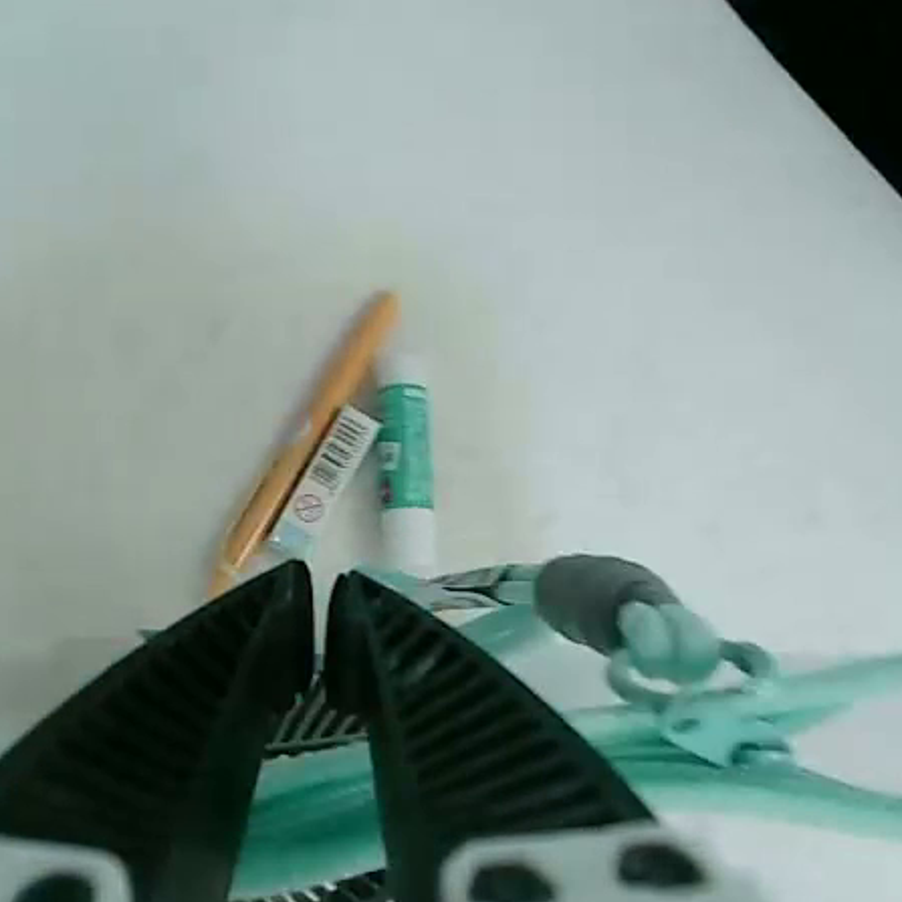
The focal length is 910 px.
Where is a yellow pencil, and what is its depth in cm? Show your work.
Location: (352, 362)
Endpoints: (210, 590), (393, 295)
Span in the image = √((393 − 210)² + (590 − 295)²) = 347 px
Physical span ≈ 13.7 cm
Depth = focal length × physical span ÷ span in the image = 910 × 13.7 ÷ 347 = 35.9 cm
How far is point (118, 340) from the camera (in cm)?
35.4
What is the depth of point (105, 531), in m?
0.335
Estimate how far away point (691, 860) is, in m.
0.076
